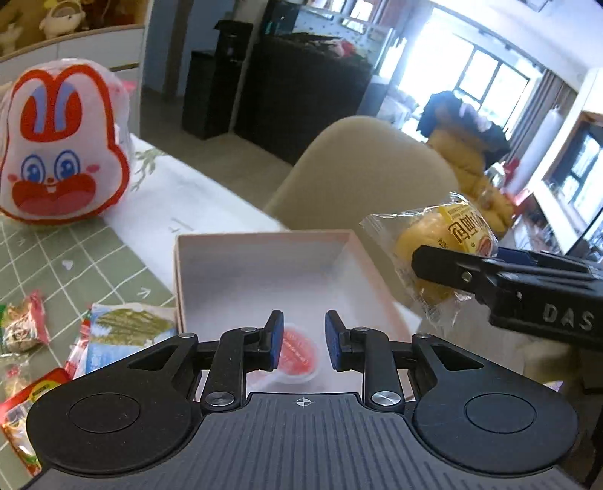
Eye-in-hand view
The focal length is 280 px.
Is the pink box at column 320, row 270 more than 5.8 inches from where the picture was taken?
a: Yes
b: No
a
Pick the nearer of pixel column 338, row 141 and the red-lidded jelly cup at column 300, row 354.
a: the red-lidded jelly cup at column 300, row 354
b: pixel column 338, row 141
a
From where this photo was taken, how far away is pixel column 143, row 95?
a: 203.9 inches
b: 94.7 inches
b
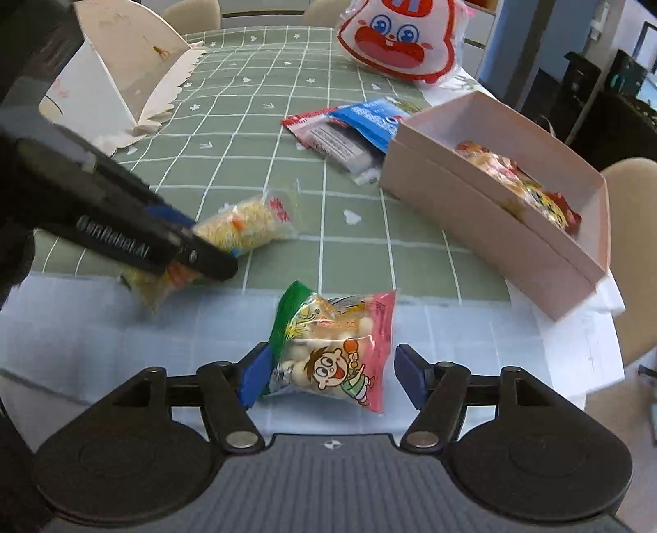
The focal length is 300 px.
Is the big rabbit-face bag at column 398, row 37 more than 30 inches from where the picture was taken?
a: No
b: Yes
a
Pick the nearer of the opened white paper carton at column 110, row 82 and the cartoon child at column 334, row 355.
a: the cartoon child
b: the opened white paper carton
a
From where this photo was taken, how far away is pixel column 544, row 78?
a: 56.5 inches
b: 98.6 inches
a
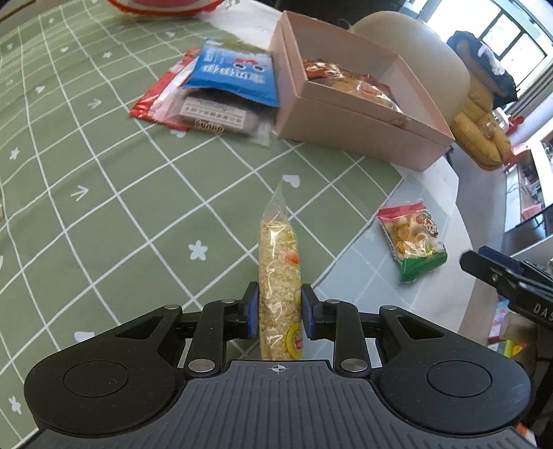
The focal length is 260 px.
Is the open pink box at column 345, row 128 more than 20 inches from where the picture was taken?
a: Yes
b: No
b
Pick the nearer of pixel column 140, row 212 and pixel column 372, row 244.
a: pixel column 372, row 244
b: pixel column 140, row 212
b
From where this photo was taken, how far away is the blue packet at column 234, row 74?
a: 8.6 inches
b: 13.9 inches
a
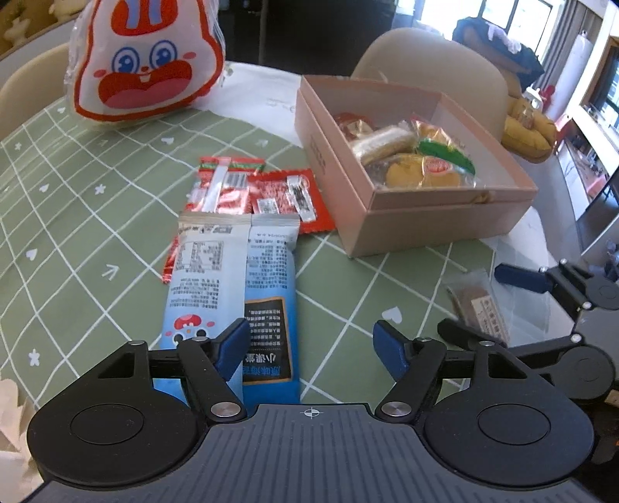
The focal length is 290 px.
Is pixel column 506, row 177 more than 20 inches from where the picture was taken?
a: No
b: Yes
a
Pick the nearer of pixel column 171, row 190 and the blue snack packet at column 232, row 286.
a: pixel column 171, row 190
b: the blue snack packet at column 232, row 286
b
From where this photo was taken, how far away is the pink box at column 457, row 217?
a: 8.3 inches
b: 4.3 inches
c: 16.0 inches
d: 30.9 inches
a
